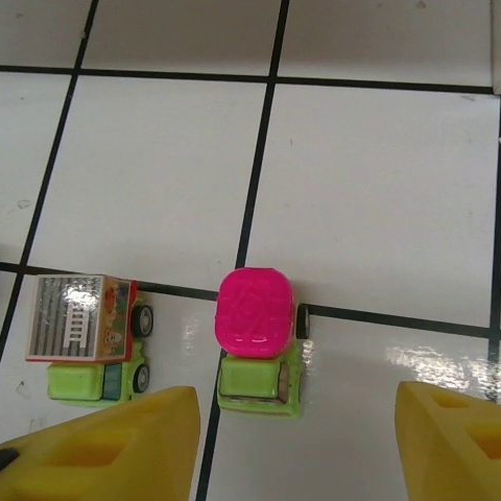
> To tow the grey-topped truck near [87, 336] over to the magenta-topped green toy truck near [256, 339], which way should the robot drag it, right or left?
right
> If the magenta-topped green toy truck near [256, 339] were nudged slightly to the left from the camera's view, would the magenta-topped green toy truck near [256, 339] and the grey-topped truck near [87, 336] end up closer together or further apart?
closer together
